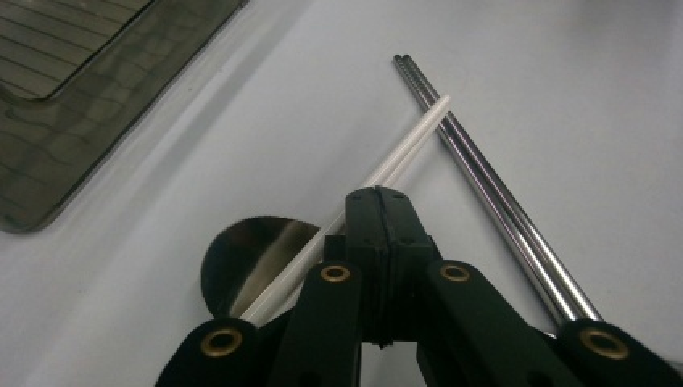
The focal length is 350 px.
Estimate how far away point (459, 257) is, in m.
0.115
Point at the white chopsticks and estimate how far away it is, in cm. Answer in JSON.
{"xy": [403, 145], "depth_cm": 13.5}
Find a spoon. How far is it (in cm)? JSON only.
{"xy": [248, 249], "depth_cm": 9.7}
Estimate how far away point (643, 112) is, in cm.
13.8
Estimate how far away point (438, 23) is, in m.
0.165
